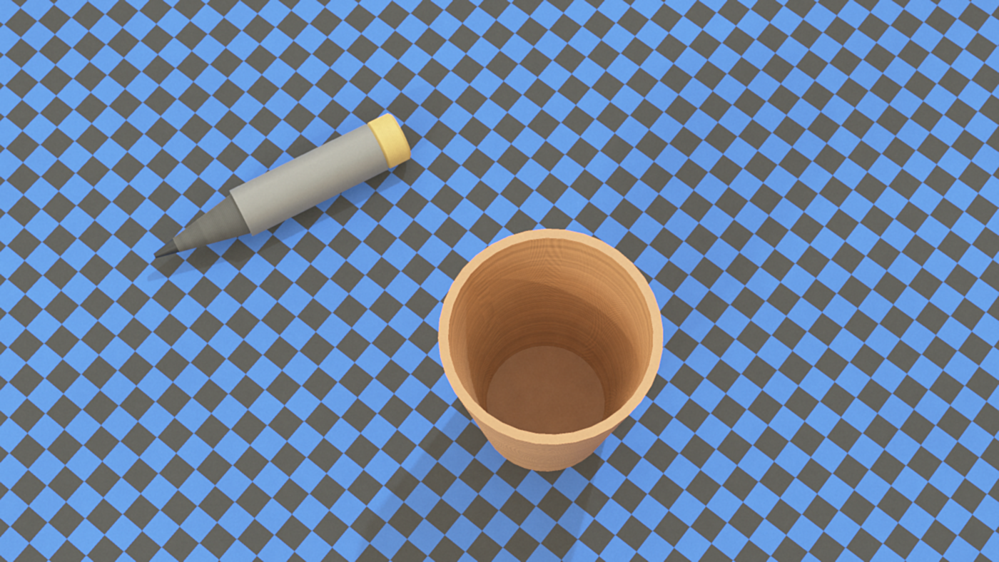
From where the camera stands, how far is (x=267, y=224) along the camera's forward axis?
58.5cm

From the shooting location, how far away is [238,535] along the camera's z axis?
561 millimetres

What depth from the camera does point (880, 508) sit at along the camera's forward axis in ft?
1.843

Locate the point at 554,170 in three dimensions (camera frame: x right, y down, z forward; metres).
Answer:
(0.021, -0.042, 0.603)

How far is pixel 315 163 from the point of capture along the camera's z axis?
0.585 m

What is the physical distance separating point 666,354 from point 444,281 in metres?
0.085

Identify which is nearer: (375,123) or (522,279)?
(522,279)

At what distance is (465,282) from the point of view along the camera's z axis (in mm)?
495

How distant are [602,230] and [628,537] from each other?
11.4 cm

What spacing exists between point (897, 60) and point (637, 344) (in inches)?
7.23

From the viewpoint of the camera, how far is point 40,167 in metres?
0.605

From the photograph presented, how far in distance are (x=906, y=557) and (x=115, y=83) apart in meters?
0.341

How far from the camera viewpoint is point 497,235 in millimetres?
595

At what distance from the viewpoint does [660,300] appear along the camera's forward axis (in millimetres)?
586

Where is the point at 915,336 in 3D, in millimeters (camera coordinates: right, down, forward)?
(150, 20, 581)

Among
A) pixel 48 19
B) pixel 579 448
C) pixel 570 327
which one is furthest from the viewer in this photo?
pixel 48 19

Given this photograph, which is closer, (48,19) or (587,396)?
(587,396)

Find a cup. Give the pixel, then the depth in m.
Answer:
[549,344], 0.576 m
